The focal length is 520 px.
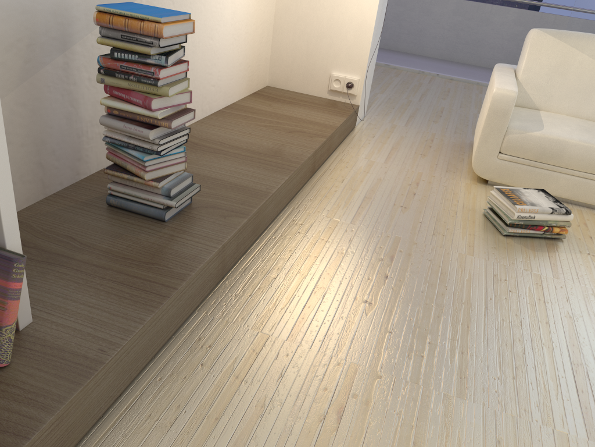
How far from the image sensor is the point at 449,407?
1.47 metres

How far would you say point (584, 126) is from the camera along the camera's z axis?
3033 mm

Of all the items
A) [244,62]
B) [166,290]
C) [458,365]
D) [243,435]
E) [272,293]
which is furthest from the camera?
[244,62]

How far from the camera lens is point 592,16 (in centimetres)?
519

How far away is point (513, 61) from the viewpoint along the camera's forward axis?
21.5 ft

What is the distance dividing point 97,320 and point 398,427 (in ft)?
2.81

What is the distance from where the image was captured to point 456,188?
9.68 ft

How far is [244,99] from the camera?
3.43 meters

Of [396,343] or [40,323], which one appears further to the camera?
[396,343]

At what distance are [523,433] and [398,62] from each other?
540 centimetres

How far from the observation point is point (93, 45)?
1.95m

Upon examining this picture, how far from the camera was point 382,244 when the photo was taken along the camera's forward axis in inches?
89.2

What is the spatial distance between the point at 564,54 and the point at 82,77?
281cm

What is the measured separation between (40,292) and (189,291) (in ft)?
1.37

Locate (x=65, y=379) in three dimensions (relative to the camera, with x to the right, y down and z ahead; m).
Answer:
(-0.53, 0.36, 1.18)

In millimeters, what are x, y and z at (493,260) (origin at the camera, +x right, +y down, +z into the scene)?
(860, 162, 2267)

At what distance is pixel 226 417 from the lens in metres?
1.34

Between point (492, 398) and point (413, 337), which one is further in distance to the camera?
point (413, 337)

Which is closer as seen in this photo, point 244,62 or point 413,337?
point 413,337

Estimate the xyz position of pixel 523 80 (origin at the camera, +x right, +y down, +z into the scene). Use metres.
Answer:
(1.44, -0.91, 3.27)

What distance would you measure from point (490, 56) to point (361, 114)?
366cm

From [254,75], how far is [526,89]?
5.83 ft

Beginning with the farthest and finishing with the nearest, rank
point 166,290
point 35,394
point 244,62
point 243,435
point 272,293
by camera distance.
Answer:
point 244,62 → point 272,293 → point 166,290 → point 243,435 → point 35,394
